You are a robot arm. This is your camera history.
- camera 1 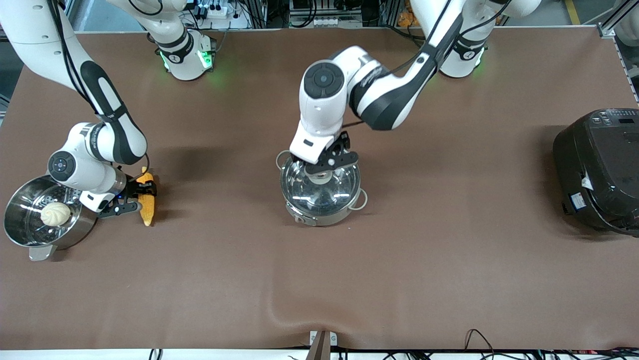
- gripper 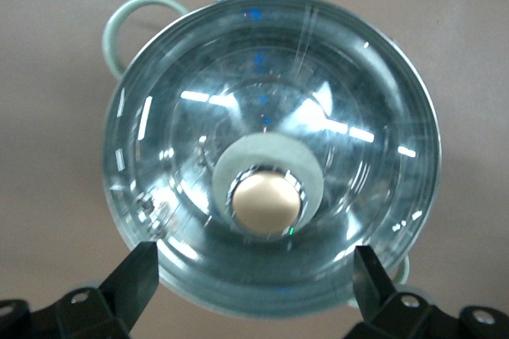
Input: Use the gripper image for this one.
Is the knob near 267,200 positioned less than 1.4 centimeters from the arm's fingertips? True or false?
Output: False
